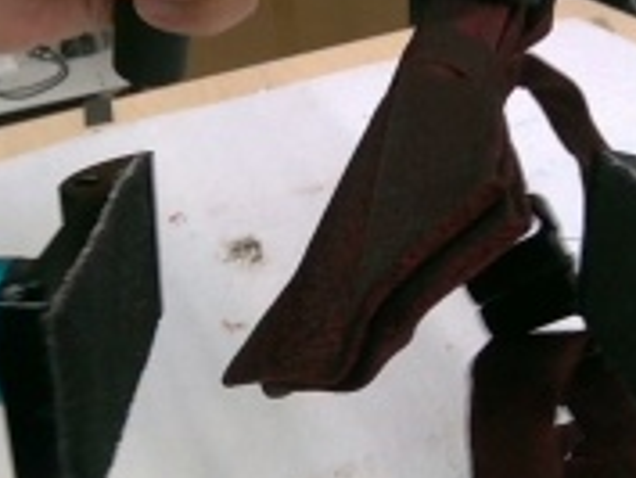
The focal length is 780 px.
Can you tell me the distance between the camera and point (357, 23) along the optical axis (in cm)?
209.4

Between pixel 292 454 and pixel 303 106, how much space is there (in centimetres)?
29.1

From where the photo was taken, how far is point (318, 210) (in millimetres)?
419

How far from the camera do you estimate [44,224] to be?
428mm

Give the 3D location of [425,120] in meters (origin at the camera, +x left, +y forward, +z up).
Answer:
(-0.016, 0.116, 0.018)

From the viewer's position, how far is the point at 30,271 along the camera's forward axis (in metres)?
0.073

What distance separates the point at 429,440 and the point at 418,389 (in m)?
0.024

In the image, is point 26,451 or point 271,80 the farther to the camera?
point 271,80

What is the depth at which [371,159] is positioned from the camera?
116 millimetres

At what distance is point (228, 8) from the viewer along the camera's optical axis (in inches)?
8.03

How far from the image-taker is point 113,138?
50.6cm

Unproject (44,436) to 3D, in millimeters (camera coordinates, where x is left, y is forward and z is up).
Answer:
(24, 71, -18)

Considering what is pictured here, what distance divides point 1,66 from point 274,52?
75.6 cm

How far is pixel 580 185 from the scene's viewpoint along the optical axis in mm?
421

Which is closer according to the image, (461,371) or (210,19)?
(210,19)

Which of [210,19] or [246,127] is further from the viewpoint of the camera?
[246,127]

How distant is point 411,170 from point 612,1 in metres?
1.443

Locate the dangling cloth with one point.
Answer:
(429, 217)
